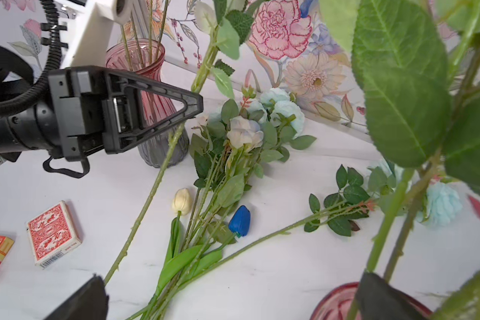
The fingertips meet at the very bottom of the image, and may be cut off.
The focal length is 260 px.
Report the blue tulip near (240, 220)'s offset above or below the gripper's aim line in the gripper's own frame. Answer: down 7 in
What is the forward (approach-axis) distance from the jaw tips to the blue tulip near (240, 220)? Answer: about 10 in
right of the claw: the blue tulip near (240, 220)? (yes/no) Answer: yes
